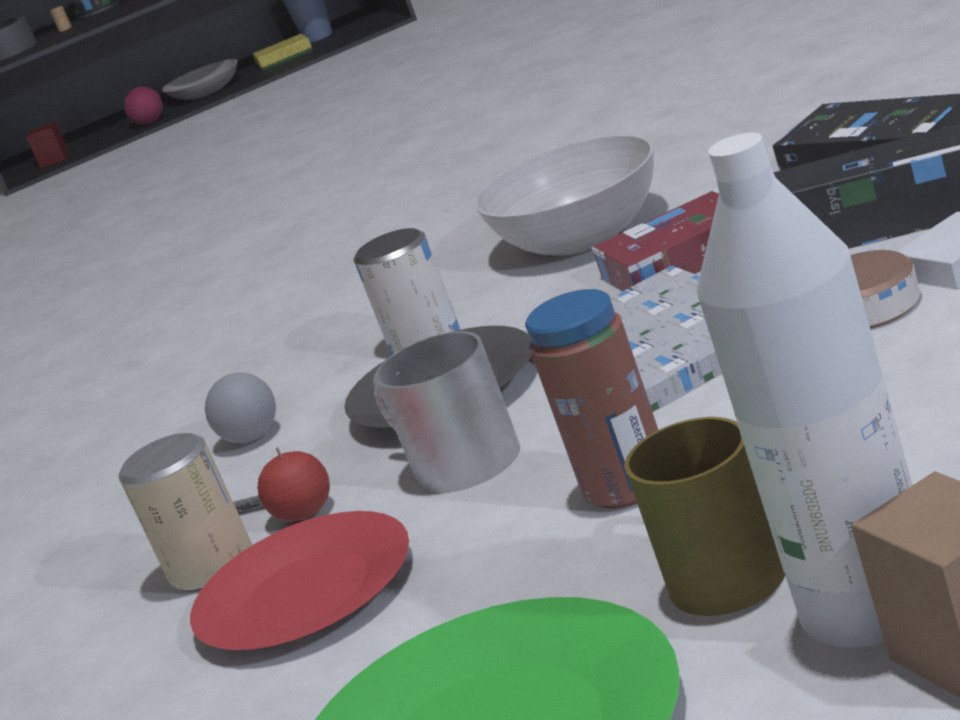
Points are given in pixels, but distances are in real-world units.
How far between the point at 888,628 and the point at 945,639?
2.14 inches

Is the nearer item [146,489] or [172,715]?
[172,715]

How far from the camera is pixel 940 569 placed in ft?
2.925

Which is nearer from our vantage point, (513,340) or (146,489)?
(146,489)

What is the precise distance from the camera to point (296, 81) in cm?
296.1

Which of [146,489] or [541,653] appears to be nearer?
[541,653]

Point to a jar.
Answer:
(591, 390)

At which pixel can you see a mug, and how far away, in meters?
[704, 516], 1.058 meters

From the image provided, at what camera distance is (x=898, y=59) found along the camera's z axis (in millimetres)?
1964

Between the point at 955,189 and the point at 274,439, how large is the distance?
25.94 inches

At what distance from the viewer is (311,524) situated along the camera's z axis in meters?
1.367

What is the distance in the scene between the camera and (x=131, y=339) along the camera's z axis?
1.992m

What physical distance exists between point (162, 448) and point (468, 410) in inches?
9.79

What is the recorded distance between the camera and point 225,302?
6.555 ft

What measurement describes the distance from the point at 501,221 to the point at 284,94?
1277mm

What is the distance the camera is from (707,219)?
5.290 feet

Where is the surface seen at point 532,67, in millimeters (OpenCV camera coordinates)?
(78, -432, 2498)

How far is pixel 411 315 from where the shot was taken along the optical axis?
5.322 ft

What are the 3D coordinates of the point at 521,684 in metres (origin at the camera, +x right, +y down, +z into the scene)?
(0.027, 0.209, 1.087)
